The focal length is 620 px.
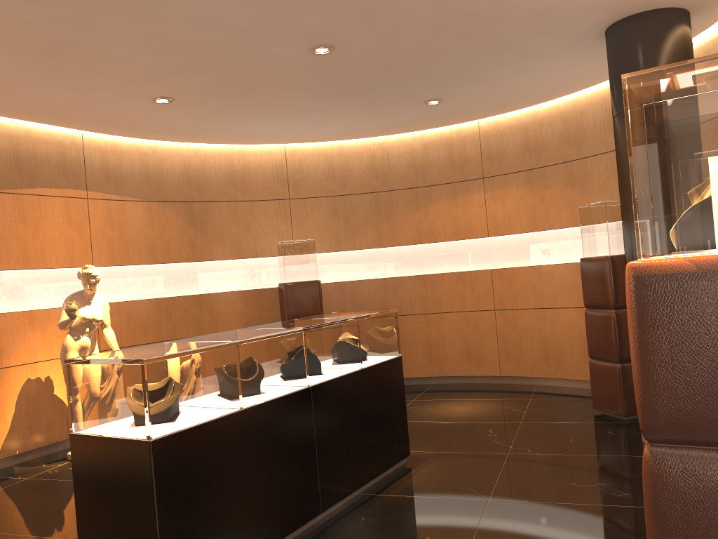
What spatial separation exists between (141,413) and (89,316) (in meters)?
3.42

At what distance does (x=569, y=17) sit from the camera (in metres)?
4.66

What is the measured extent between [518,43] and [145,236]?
464cm

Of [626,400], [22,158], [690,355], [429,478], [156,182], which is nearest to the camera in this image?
[690,355]

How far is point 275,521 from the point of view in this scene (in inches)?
138

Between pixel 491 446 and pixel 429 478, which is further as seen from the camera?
pixel 491 446

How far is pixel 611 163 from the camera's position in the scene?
21.7ft

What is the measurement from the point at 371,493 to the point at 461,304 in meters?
4.04

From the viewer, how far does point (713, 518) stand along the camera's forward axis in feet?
5.12

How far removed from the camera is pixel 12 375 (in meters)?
5.92

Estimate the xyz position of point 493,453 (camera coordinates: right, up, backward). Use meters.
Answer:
(1.09, -1.48, -5.01)

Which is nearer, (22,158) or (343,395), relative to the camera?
(343,395)

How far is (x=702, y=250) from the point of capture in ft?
5.22

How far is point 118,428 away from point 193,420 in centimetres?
35

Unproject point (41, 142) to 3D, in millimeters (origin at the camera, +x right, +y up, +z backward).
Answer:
(-3246, 1292, -6348)

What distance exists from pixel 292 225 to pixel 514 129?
306cm

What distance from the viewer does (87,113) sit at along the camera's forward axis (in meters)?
6.05

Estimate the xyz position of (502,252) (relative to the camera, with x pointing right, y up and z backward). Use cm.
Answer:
(178, 21, -772)

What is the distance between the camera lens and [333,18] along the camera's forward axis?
4323 mm

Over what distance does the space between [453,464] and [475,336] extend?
328cm

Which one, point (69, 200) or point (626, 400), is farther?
point (69, 200)

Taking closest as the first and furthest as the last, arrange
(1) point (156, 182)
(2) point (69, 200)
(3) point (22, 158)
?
(3) point (22, 158)
(2) point (69, 200)
(1) point (156, 182)

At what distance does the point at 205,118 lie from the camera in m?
6.61
